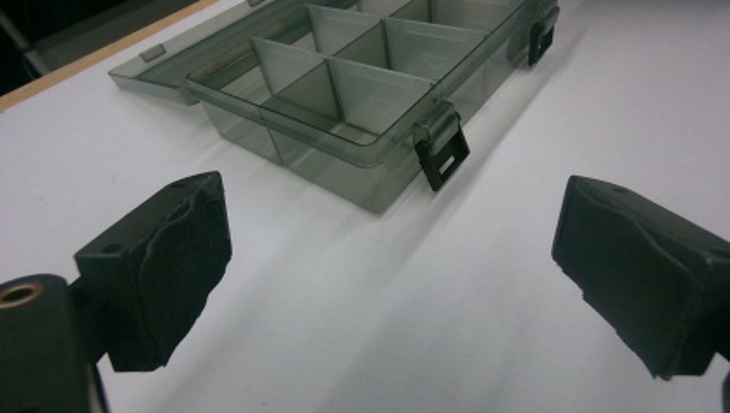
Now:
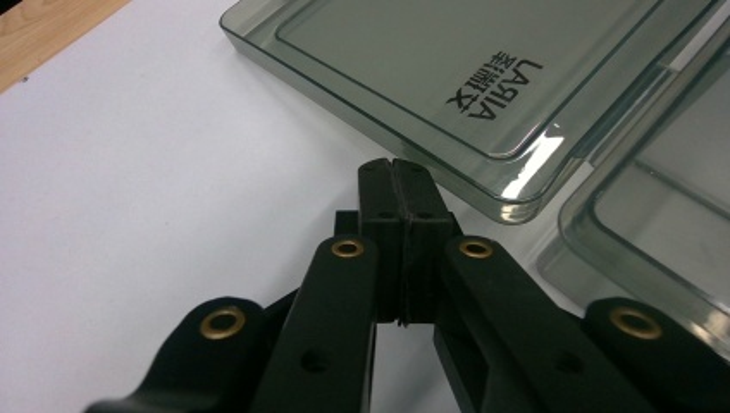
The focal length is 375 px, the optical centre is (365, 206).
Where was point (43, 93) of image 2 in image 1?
[9, 116]
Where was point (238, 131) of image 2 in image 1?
[109, 115]
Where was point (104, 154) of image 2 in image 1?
[36, 133]
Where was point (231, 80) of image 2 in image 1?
[113, 98]
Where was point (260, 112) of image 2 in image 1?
[123, 107]
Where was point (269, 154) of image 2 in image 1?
[121, 120]
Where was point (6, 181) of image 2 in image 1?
out of view
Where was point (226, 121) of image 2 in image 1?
[105, 113]
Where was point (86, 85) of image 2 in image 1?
[35, 110]
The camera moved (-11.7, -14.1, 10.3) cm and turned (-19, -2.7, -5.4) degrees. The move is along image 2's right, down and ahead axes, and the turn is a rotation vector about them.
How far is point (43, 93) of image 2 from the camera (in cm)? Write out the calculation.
In image 1: (9, 116)
Lens distortion: small
Without the rotation = (9, 116) rotated by (19, 2.7, 5.4) degrees = (4, -64)
Shift in y = -64 - 93 = -157 px
Pixels from centre = -64 - 206 = -270 px
Depth = (focal length · move down - pixels from centre · move ahead) / shift = (375 · (-14.1) - (-270) · 10.3) / (-157) = (-5287.5 - (-2781)) / (-157) = -2506.5 / (-157) = 16.0 cm
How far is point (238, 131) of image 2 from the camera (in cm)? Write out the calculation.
In image 1: (109, 115)
Lens distortion: small
Without the rotation = (109, 115) rotated by (19, 2.7, 5.4) degrees = (112, -56)
Shift in y = -56 - 131 = -187 px
Pixels from centre = -56 - 206 = -262 px
Depth = (focal length · move down - pixels from centre · move ahead) / shift = (375 · (-14.1) - (-262) · 10.3) / (-187) = (-5287.5 - (-2698.6)) / (-187) = -2588.9 / (-187) = 13.8 cm
